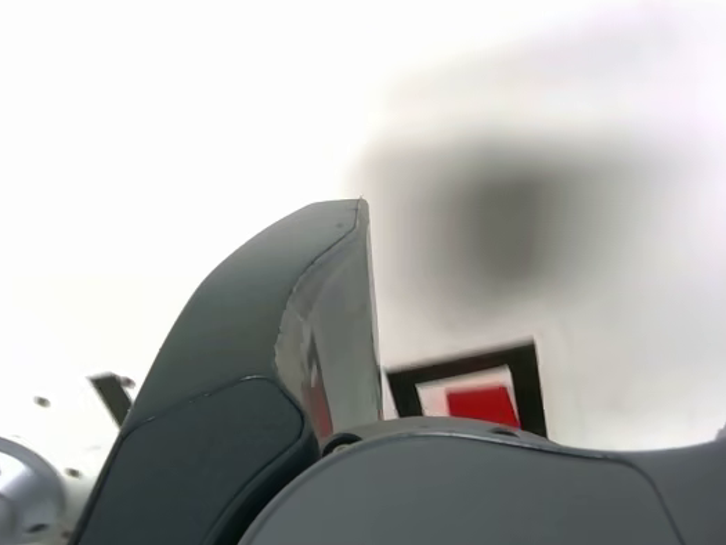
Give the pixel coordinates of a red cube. (x=481, y=404)
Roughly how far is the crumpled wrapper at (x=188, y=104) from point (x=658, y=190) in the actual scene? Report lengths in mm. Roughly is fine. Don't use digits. Not in this picture
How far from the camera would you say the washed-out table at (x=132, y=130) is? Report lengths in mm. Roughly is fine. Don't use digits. Two hundred eighty-two millimetres
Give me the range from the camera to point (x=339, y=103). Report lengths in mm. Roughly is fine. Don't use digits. Two hundred seventy-five millimetres
